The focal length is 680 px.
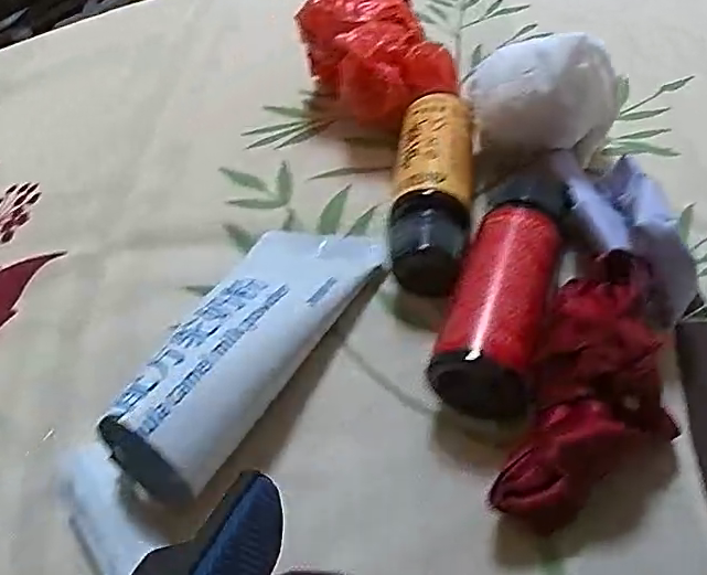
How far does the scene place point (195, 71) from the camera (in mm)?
317

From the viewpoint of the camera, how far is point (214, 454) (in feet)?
0.485

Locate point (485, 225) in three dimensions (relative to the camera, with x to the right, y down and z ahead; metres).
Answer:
(0.035, -0.016, 0.177)

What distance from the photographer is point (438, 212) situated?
18.6cm

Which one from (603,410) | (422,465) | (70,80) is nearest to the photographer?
(603,410)

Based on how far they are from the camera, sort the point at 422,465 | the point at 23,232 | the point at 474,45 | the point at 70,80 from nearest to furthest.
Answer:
the point at 422,465 → the point at 23,232 → the point at 474,45 → the point at 70,80

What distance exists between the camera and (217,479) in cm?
16.3

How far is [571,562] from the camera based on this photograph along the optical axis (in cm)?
13.2

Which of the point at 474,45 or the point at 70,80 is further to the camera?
the point at 70,80

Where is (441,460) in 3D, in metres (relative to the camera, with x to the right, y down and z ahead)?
(0.020, 0.041, 0.156)

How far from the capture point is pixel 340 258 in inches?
7.64

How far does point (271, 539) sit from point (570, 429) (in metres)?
0.065

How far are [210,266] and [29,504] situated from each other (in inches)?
3.65

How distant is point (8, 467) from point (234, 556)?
0.384ft

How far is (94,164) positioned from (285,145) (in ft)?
0.295

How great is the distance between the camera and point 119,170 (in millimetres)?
268

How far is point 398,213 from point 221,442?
8.2cm

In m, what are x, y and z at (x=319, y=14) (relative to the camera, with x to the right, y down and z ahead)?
(-0.016, -0.100, 0.239)

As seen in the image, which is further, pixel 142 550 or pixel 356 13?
pixel 356 13

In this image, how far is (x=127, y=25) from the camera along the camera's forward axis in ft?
1.268

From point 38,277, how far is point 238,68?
0.137 m

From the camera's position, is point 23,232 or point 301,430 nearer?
point 301,430

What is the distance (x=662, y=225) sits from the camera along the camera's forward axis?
144 mm
